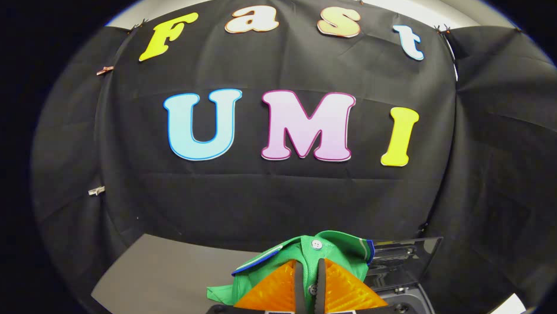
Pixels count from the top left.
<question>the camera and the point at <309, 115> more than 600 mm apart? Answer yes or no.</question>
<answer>yes</answer>
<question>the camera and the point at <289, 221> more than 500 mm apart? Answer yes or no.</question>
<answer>yes</answer>
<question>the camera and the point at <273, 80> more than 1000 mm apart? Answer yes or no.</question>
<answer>no</answer>
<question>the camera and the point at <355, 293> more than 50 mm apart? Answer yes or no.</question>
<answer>yes</answer>
